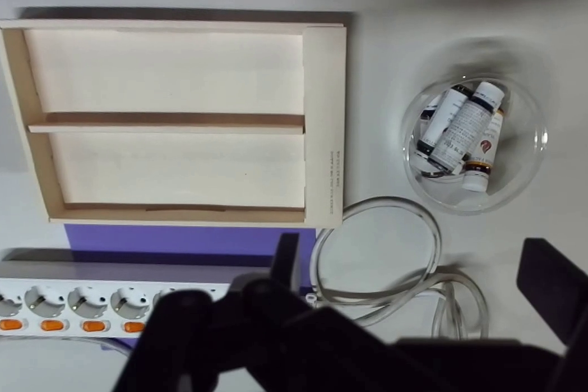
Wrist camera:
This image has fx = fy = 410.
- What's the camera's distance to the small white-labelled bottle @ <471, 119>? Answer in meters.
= 0.334
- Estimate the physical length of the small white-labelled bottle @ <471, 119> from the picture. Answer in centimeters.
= 7.9
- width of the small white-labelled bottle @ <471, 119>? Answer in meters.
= 0.026
